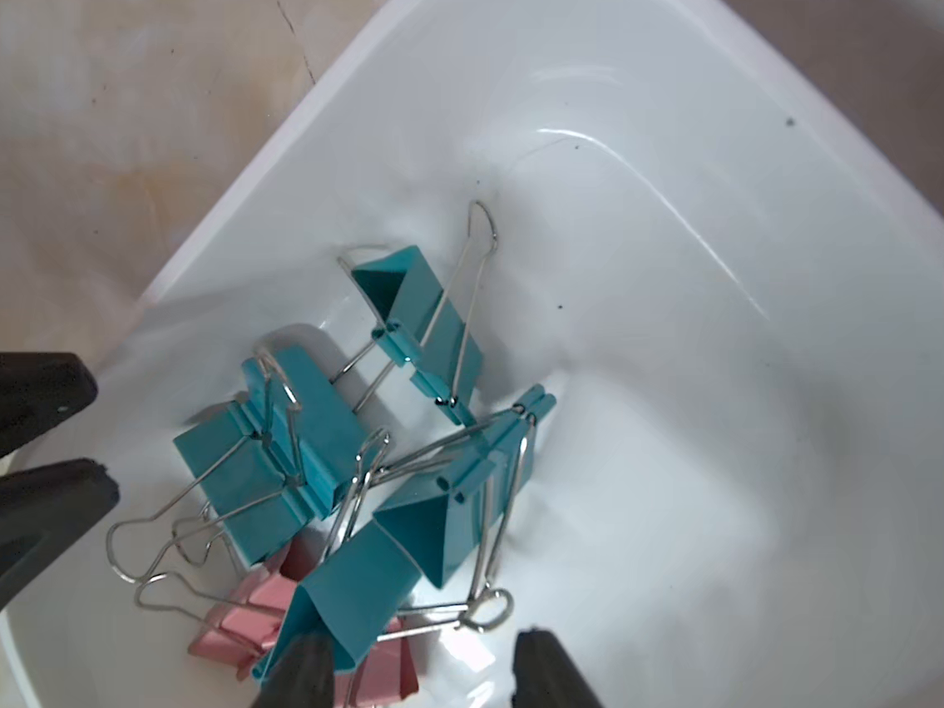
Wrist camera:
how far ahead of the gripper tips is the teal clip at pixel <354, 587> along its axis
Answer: Approx. 50 millimeters.
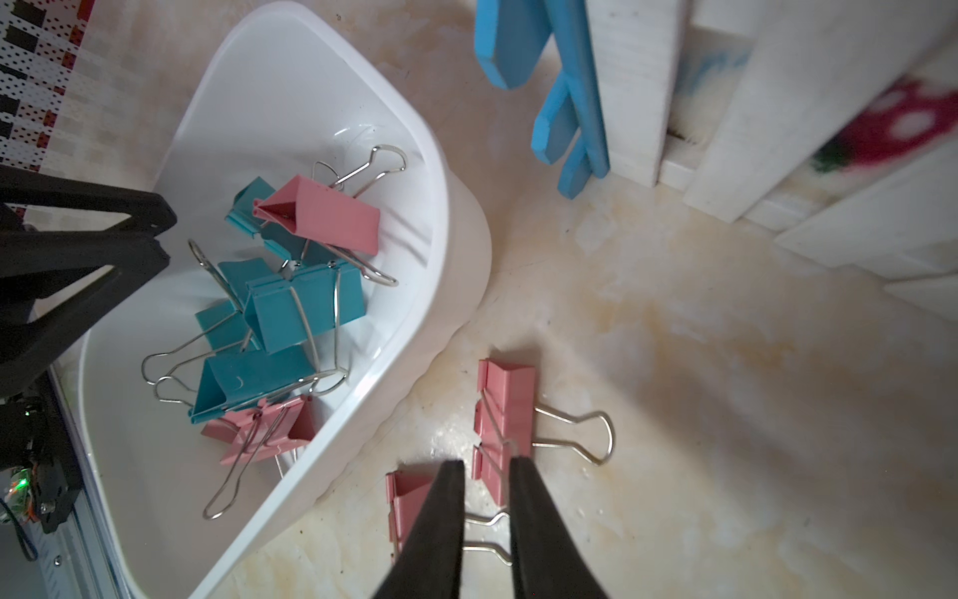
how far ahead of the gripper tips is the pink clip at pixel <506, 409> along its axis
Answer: Approx. 40 millimeters.
